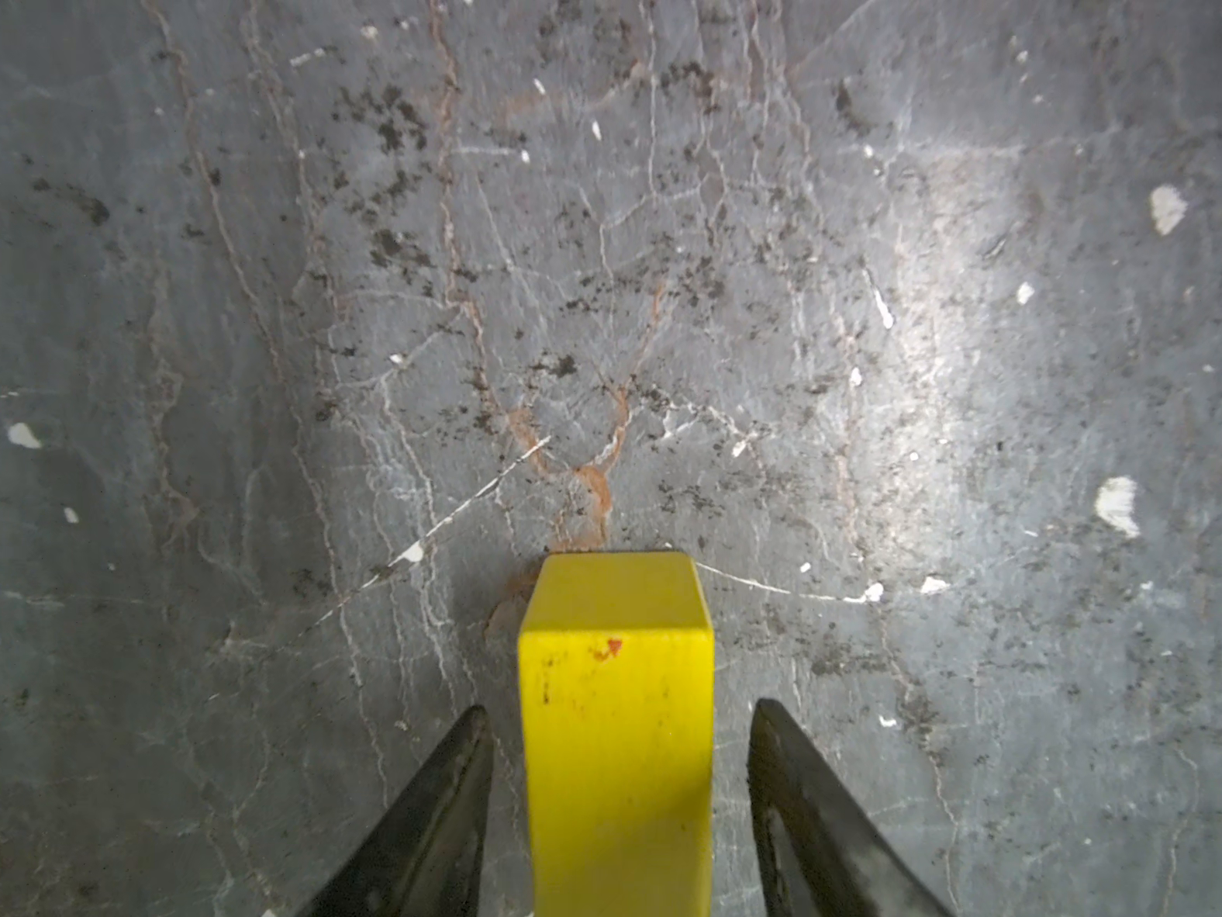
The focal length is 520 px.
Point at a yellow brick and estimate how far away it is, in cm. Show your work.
Pixel: (619, 638)
Edge pixels: (524, 741), (712, 741)
Apparent span = 712 − 524 = 188 px
True span ≈ 2.8 cm
Depth = focal length × true span ÷ apparent span = 520 × 2.8 ÷ 188 = 7.7 cm
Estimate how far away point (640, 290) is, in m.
0.095
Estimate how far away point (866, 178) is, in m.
0.091
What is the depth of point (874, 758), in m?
0.113
